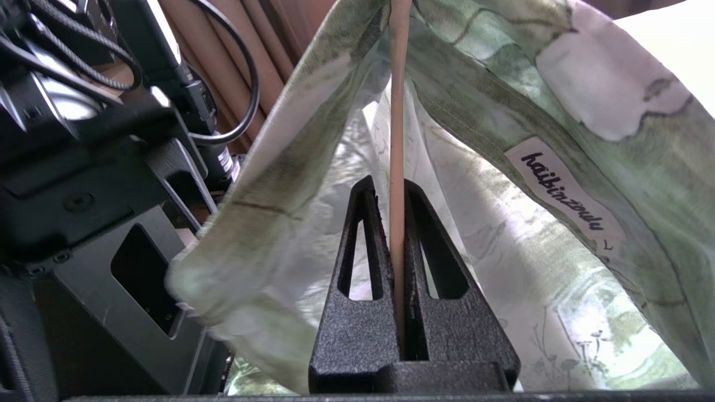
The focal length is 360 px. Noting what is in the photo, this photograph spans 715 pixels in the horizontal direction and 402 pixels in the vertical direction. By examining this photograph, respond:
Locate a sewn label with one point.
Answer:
(563, 192)

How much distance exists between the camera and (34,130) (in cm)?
14.1

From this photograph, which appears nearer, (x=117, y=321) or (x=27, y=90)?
(x=27, y=90)

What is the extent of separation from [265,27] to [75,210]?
1473 millimetres

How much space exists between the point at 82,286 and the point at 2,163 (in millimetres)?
199

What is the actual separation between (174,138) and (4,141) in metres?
0.059

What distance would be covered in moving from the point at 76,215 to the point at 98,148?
3.5 cm

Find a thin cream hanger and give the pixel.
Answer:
(398, 129)

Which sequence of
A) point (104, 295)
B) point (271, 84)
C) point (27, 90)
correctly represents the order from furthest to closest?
point (271, 84) > point (104, 295) > point (27, 90)

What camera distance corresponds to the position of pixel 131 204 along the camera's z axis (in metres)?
0.176

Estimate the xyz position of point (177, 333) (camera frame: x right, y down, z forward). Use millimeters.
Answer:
(-221, 159, 433)

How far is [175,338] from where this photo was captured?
427 mm

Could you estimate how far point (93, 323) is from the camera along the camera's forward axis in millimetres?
310

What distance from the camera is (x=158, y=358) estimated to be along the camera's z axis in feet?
1.280

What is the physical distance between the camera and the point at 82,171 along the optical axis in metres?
0.156

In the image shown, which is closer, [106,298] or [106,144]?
[106,144]

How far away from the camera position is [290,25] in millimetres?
1490

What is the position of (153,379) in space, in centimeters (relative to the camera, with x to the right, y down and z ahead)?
(-22.1, 19.0, 38.0)

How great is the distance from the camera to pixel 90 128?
151mm
